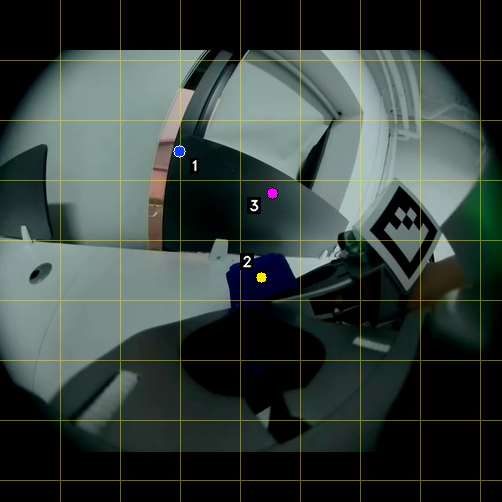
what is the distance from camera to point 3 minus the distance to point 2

Approximately 5.3 inches

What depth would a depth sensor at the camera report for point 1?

Approximately 6.0 inches

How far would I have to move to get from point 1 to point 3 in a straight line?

Approximately 8.5 inches

